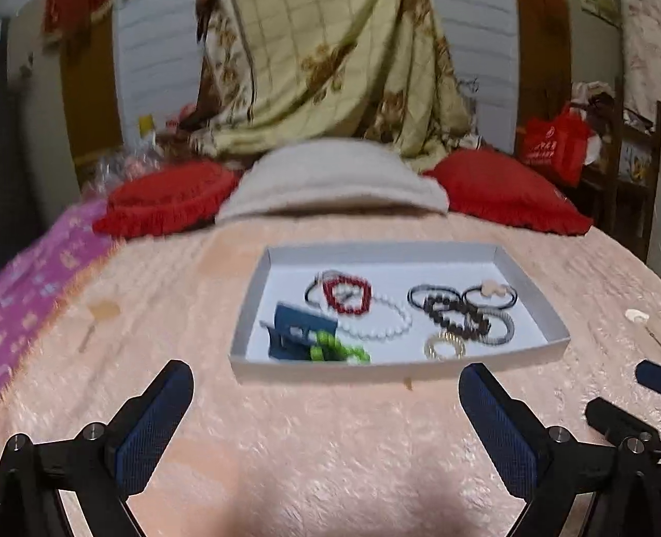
Depth reading at the spot at pixel (507, 527)? A rough figure will do.
5 inches
How far from the camera would you say the spot at pixel (487, 363) is? A rough figure will do.
10 inches
What distance separates the spot at pixel (166, 310) from the camera? A rough figure will do.
14 inches
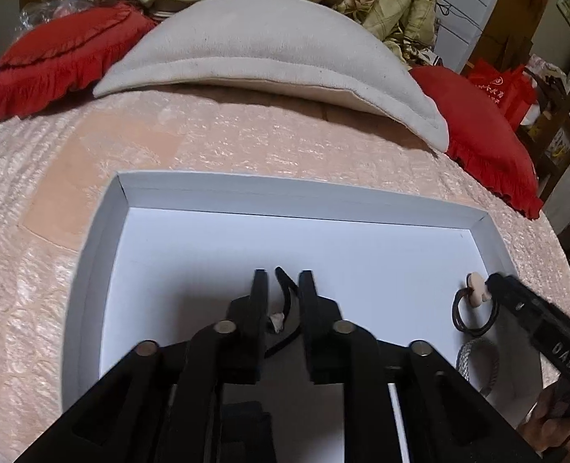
Depth reading at the spot at pixel (400, 316)? A rough figure will do.
6 inches
How far from the camera would you say the spot at pixel (224, 268) is? A rough figure will do.
6 inches
What distance separates the spot at pixel (452, 98) from the camera? A rough figure will do.
13 inches
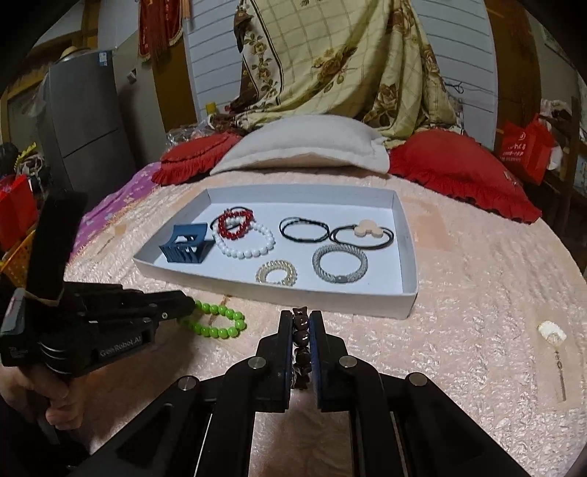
Depth reading at the spot at pixel (283, 164)? A rough figure will do.
19 inches
How far from the camera would you say the spot at pixel (245, 148) is? A rough figure will do.
20 inches
What distance separates the spot at pixel (299, 439) from the camera? A rough figure will do.
5 inches
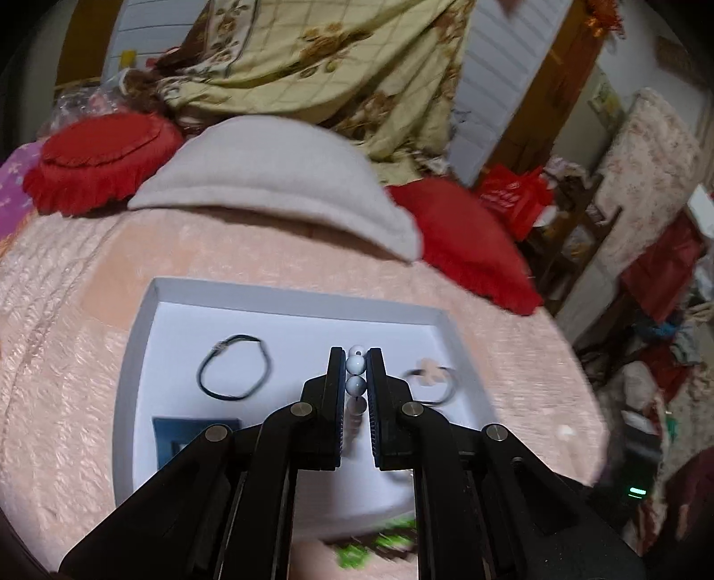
Depth reading at the spot at pixel (181, 164)? A rough figure will do.
11 inches
How far from the camera would you say the spot at pixel (319, 482) is? A rough figure will do.
7 inches
What distance separates the spot at pixel (453, 129) from the camera? A rough figure will do.
39 inches
